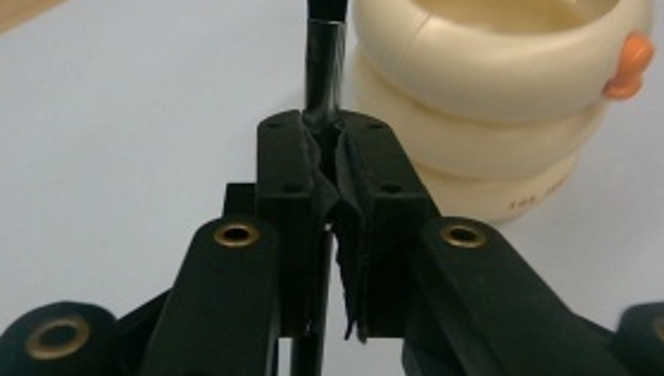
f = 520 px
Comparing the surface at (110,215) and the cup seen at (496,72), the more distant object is the surface at (110,215).
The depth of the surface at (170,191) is 9.9 inches.
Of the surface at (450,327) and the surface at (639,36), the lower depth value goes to the surface at (450,327).
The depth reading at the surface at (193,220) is 9.5 inches.
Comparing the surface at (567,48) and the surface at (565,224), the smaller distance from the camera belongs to the surface at (567,48).
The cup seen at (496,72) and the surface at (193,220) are 5.9 inches apart.
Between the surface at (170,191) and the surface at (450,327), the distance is 8.2 inches.
